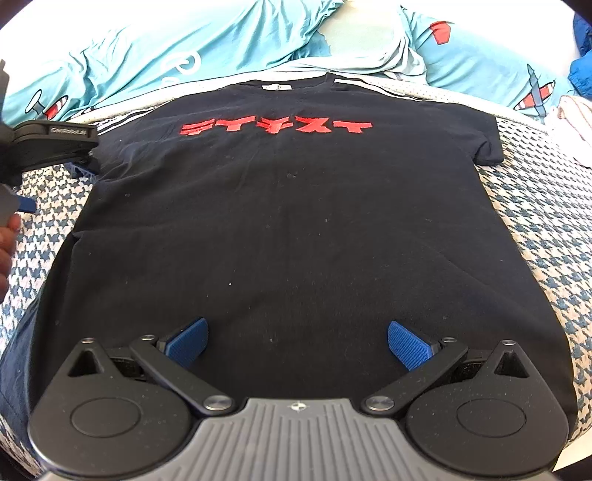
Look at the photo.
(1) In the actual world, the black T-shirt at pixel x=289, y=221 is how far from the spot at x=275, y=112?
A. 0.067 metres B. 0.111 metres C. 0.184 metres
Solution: C.
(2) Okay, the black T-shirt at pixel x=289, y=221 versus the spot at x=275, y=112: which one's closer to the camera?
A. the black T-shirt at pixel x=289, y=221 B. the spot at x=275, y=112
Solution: A.
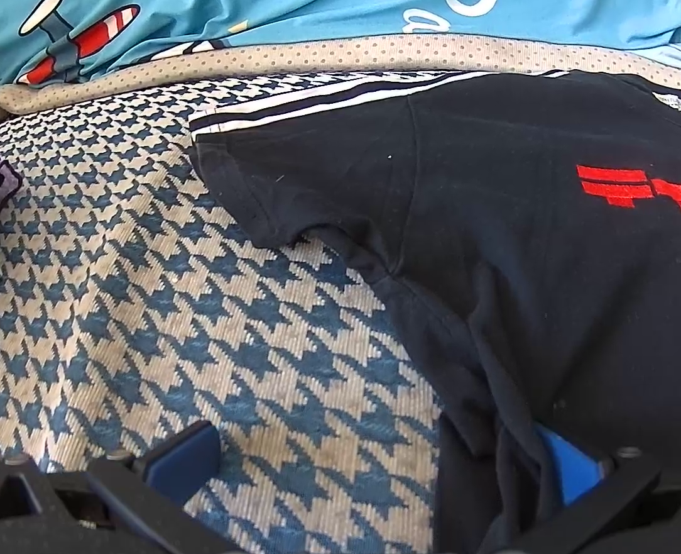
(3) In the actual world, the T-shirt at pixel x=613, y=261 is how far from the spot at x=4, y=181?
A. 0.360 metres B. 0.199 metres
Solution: A.
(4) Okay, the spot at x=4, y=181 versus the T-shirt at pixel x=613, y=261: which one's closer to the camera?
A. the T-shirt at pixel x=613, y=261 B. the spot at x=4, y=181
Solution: A.
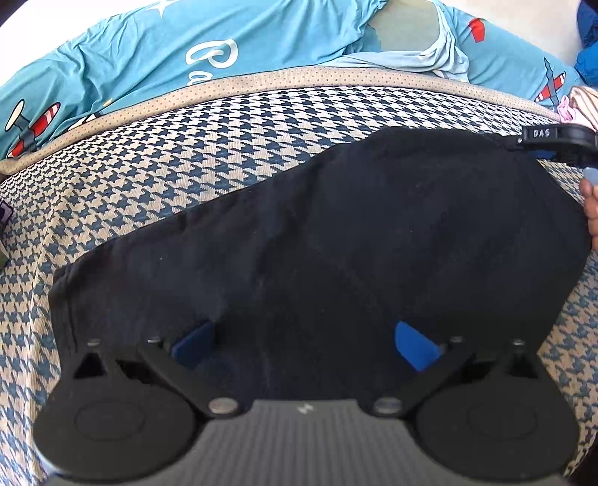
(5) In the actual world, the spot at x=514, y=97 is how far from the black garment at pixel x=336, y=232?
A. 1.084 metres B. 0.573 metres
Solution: B.
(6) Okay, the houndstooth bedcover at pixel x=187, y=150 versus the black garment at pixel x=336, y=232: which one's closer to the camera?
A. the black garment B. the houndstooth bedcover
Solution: A.
